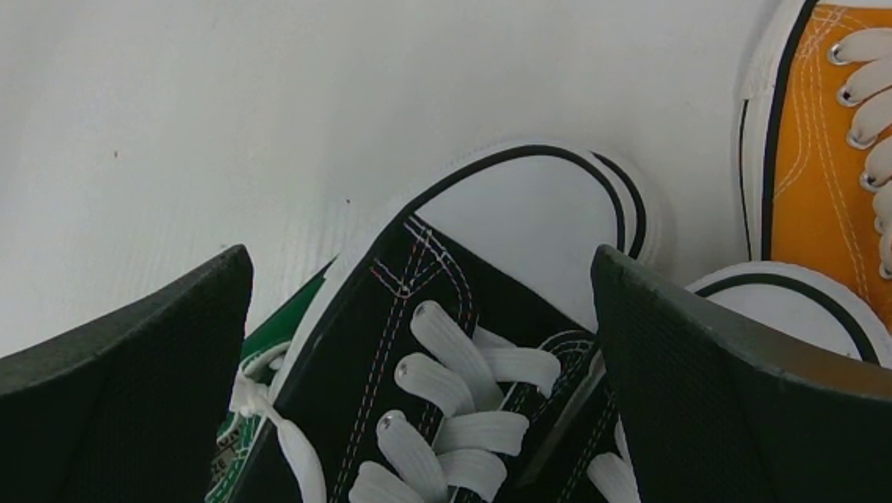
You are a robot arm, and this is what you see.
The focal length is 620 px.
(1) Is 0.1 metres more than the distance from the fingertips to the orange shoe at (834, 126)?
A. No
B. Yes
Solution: A. No
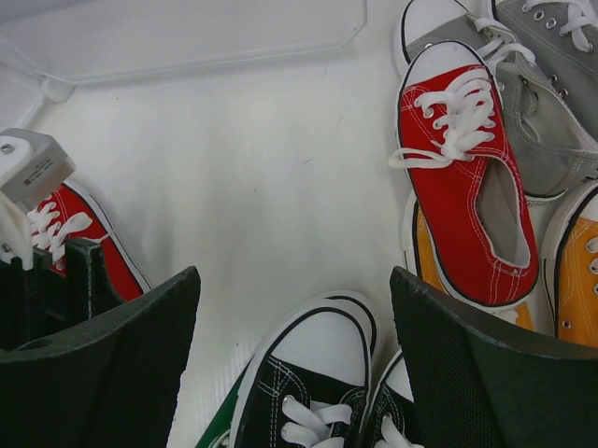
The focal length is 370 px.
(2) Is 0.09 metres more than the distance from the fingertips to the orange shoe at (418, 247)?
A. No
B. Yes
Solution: A. No
